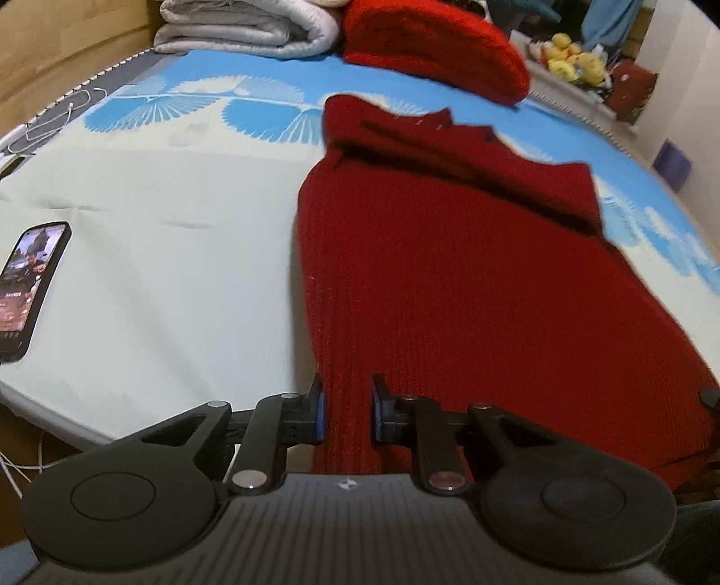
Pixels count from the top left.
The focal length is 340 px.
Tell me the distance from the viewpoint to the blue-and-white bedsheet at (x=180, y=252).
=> roughly 275 millimeters
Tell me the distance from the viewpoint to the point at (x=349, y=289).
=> roughly 253 millimeters
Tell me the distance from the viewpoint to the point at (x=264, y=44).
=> roughly 706 millimeters
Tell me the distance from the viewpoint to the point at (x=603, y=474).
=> roughly 51 millimeters
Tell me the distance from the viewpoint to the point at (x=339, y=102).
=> roughly 466 millimeters
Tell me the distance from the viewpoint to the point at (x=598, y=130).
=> roughly 1169 millimeters
